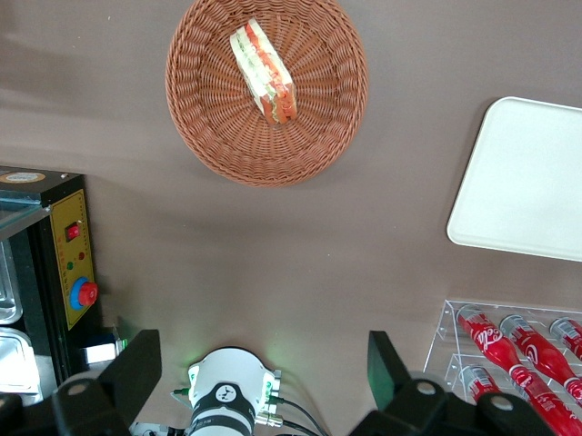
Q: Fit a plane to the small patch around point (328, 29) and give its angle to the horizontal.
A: 58 degrees
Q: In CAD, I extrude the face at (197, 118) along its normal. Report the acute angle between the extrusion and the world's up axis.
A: 58 degrees
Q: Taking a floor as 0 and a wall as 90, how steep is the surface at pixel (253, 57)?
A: 50 degrees
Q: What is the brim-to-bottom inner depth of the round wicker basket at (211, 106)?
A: 4.3cm
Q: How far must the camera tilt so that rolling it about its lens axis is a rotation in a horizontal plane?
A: 21 degrees
